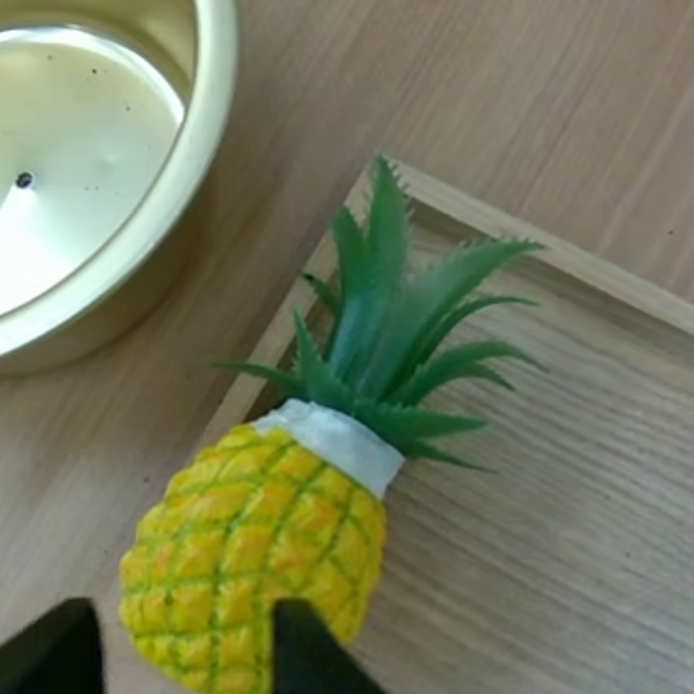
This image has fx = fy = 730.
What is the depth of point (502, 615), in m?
0.20
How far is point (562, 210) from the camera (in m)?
0.23
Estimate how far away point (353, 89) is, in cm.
24.5
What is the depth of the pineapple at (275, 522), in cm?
16.8
